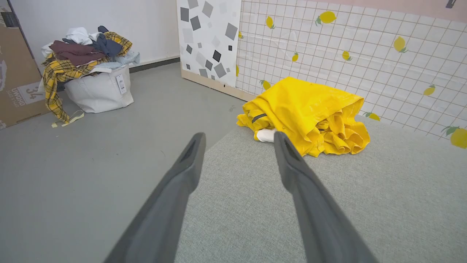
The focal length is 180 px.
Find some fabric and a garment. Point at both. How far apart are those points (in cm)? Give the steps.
Fabric: pixel (396, 185), depth ≈ 26.7 cm
Garment: pixel (81, 54), depth ≈ 88.1 cm
Offset in the image plane ≈ 111.4 cm
Depth offset = 88.1 - 26.7 = 61.4 cm
Straight-line distance = √(offset in the image plane² + depth offset²) = √(111.4² + 61.4²) = 127.2 cm
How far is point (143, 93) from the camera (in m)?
1.36
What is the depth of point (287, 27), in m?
0.93
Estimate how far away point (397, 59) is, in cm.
73.6
